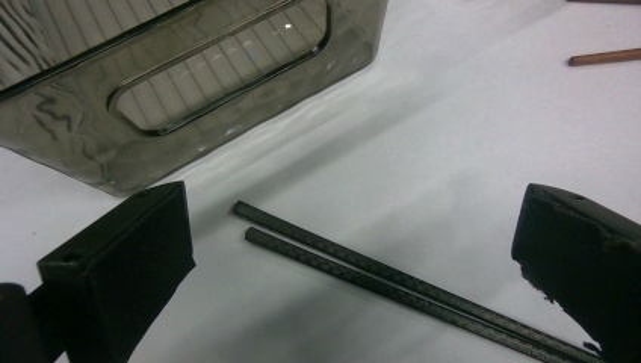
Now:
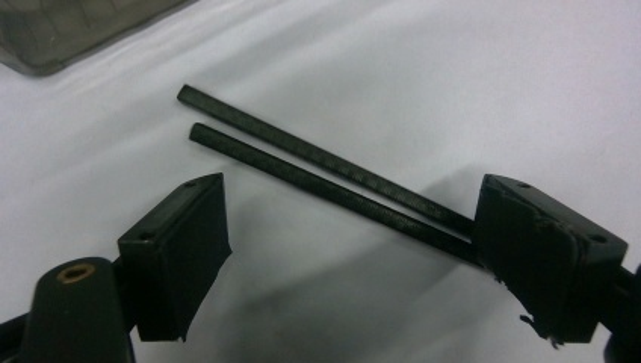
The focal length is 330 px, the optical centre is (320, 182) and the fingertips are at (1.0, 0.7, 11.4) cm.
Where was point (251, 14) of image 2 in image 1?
[286, 143]
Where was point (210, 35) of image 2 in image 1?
[256, 160]
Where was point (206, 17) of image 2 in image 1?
[250, 145]
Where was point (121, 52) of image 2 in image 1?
[187, 175]
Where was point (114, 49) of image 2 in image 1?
[181, 172]
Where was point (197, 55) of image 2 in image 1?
[246, 176]
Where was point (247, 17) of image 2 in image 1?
[283, 145]
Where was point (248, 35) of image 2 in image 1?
[285, 159]
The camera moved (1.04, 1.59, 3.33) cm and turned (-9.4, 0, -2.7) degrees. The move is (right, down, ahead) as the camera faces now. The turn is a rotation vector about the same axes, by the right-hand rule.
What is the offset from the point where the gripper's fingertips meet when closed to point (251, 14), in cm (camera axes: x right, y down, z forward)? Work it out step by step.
Match in image 1: (286, 143)
Lens distortion: small
With the camera's turn undone = (286, 143) rotated by (9.4, 0, 2.7) degrees = (288, 85)
Disparity in y = 85 − 14 = 71 px
Pixels from centre = 85 − 182 = -97 px
Depth = (focal length × move down − pixels from centre × move ahead) ÷ disparity = (330 × 1.59 − (-97) × 3.33) ÷ 71 = (524.7 − (-323.01)) ÷ 71 = 847.71 ÷ 71 = 11.9 cm
Right of the camera = (x − centre x) × depth ÷ focal length = (251 − 320) × 11.9 ÷ 330 = -2.5 cm
Down from the camera = (y − centre y) × depth ÷ focal length = (14 − 182) × 11.9 ÷ 330 = -6.1 cm
Offset = (right, down, depth) − fingertips = (-2.5, -6.1, 11.9) − (1.0, 0.7, 11.4) = (-3.5, -6.8, 0.5) cm
Between the fingers? no
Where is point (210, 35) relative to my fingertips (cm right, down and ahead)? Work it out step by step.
Match in image 1: (256, 160)
Lens distortion: small
With the camera's turn undone = (256, 160) rotated by (9.4, 0, 2.7) degrees = (257, 101)
Disparity in y = 101 − 35 = 66 px
Pixels from centre = 101 − 182 = -81 px
Depth = (focal length × move down − pixels from centre × move ahead) ÷ disparity = (330 × 1.59 − (-81) × 3.33) ÷ 66 = (524.7 − (-269.73)) ÷ 66 = 794.43 ÷ 66 = 12.0 cm
Right of the camera = (x − centre x) × depth ÷ focal length = (210 − 320) × 12.0 ÷ 330 = -4.0 cm
Down from the camera = (y − centre y) × depth ÷ focal length = (35 − 182) × 12.0 ÷ 330 = -5.3 cm
Offset = (right, down, depth) − fingertips = (-4.0, -5.3, 12.0) − (1.0, 0.7, 11.4) = (-5.0, -6.0, 0.6) cm
Between the fingers? no
